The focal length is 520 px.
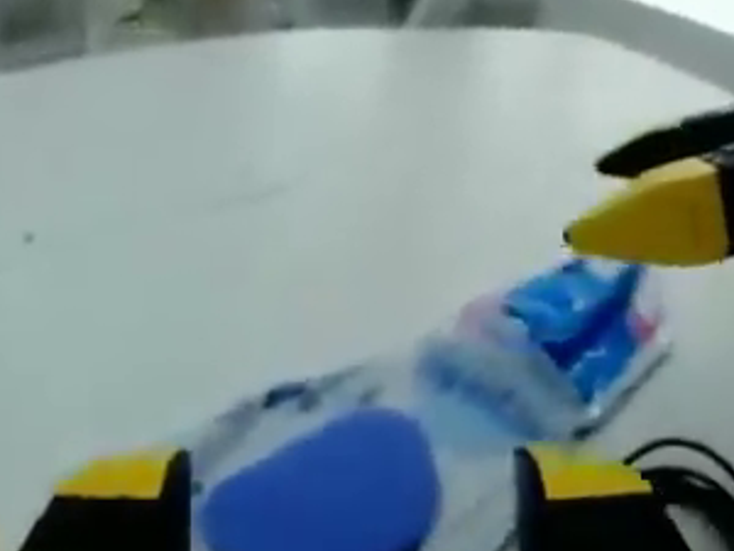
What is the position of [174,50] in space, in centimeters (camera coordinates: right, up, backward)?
(-34.2, 39.7, -81.9)

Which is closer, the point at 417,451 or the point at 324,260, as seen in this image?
the point at 417,451

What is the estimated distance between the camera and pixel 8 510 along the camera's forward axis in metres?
0.18

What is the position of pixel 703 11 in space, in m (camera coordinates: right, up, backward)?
(1.435, 1.068, -1.640)

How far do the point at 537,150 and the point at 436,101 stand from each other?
17.5 centimetres

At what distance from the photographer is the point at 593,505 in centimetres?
8.4

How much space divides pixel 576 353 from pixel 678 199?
17.1 centimetres

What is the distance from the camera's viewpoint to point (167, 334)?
284 millimetres

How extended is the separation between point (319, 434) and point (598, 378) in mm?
163

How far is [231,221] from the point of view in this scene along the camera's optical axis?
0.39m

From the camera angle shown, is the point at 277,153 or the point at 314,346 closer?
the point at 314,346

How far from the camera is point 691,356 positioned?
1.025 feet

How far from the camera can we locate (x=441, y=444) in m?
0.24

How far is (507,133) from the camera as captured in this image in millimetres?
614

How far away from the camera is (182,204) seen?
0.40 meters

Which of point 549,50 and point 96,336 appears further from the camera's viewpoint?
point 549,50

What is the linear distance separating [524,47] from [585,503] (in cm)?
129.0
